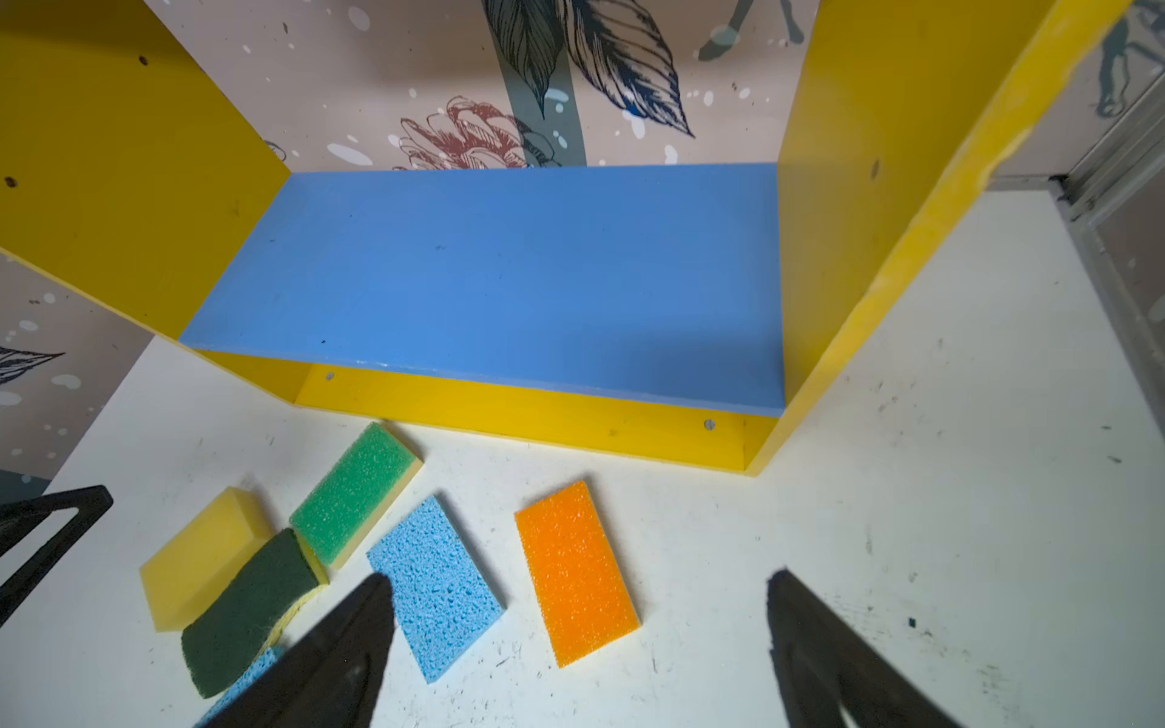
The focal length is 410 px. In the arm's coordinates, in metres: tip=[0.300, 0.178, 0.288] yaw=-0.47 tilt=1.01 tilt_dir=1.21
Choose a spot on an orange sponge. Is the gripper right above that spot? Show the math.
Orange sponge: pixel (574, 570)
Where the gripper would land: (634, 609)
Gap right in the image ≈ -0.047 m
Gap up in the image ≈ 0.027 m
Image right, in the arm's axes = (cos(yaw), sin(yaw)) = (cos(-0.47), sin(-0.47)) = (0.892, -0.453)
Image up, in the arm's axes = (-sin(yaw), cos(yaw)) = (0.453, 0.892)
Move = gap right · image right + gap up · image up = -0.047 · (0.892, -0.453) + 0.027 · (0.453, 0.892) = (-0.030, 0.045) m
New position = tip + move = (0.300, 0.178) + (-0.030, 0.045) = (0.270, 0.223) m
Length of the move = √((-0.030)² + 0.045²) = 0.054 m
Lined up (within 0.02 m)? 0.054 ≥ 0.02, so no
